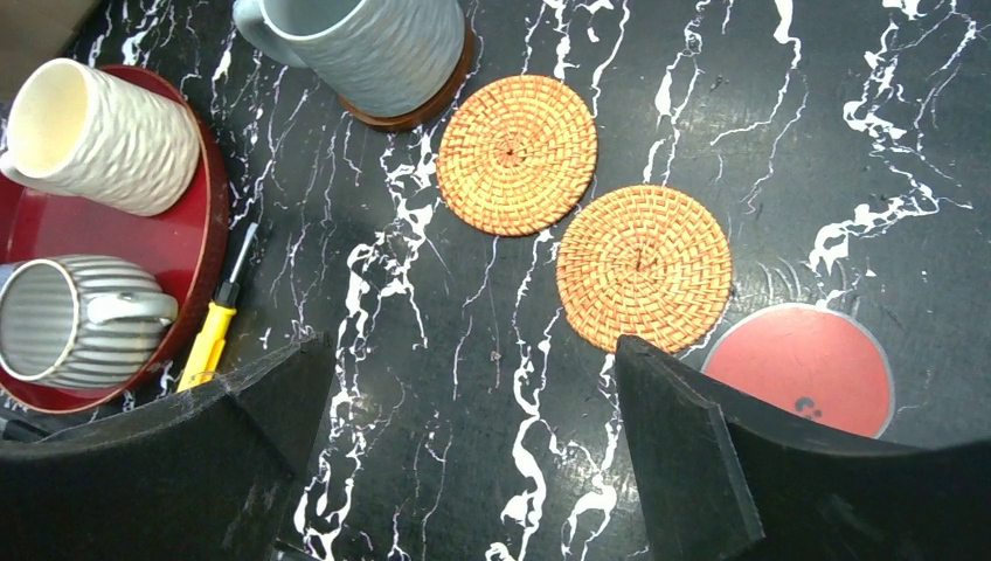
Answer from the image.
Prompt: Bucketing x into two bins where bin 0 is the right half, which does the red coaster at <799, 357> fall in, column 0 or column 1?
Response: column 0

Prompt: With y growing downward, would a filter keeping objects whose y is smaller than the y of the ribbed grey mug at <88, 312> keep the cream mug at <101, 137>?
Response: yes

